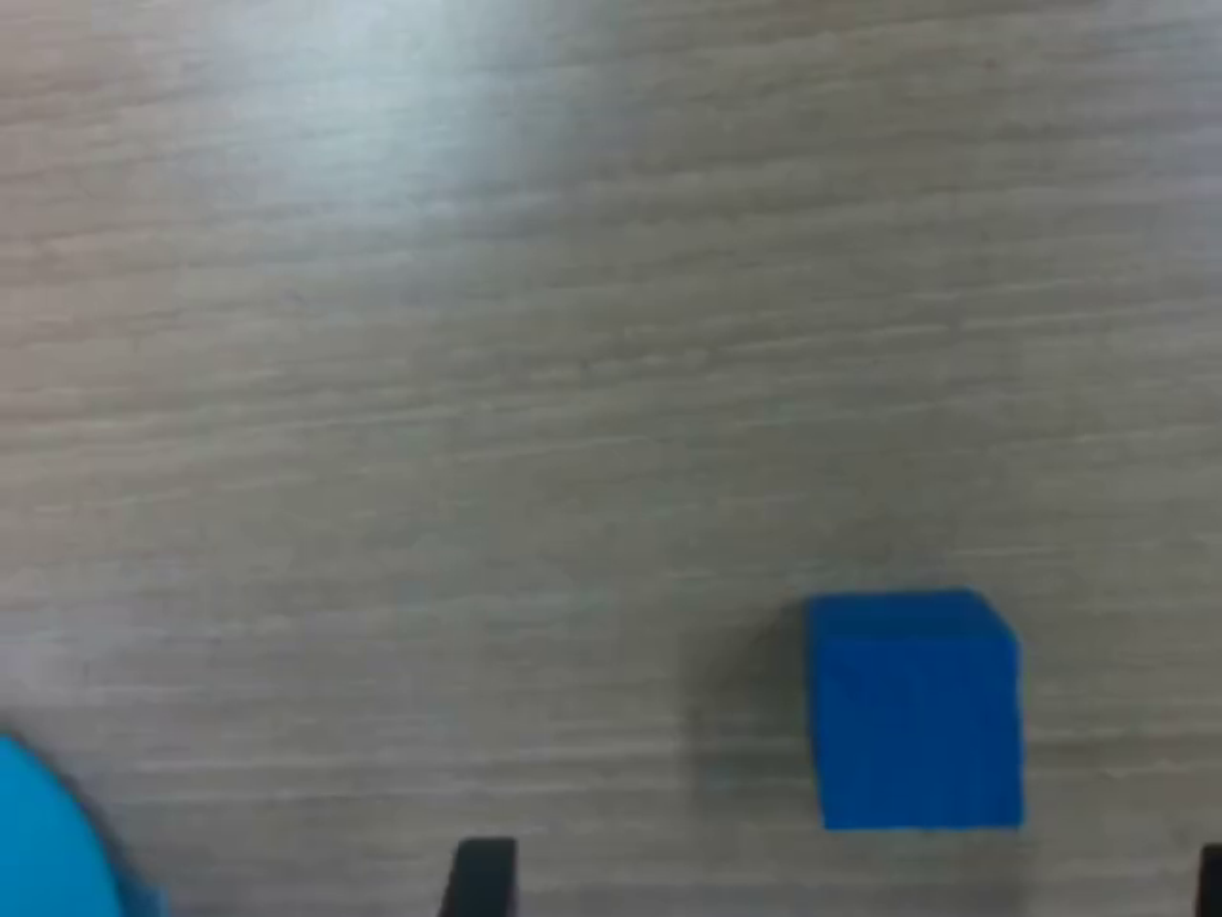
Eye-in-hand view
Which vertical rule-of-thirds line is the blue bin near (42,845) nearer to: right or left?
Answer: left
If you swept your gaze across the photo from one side edge to the other, which edge, right or left, should you start from to reach the blue bin near (42,845) as late as possible?
Answer: right
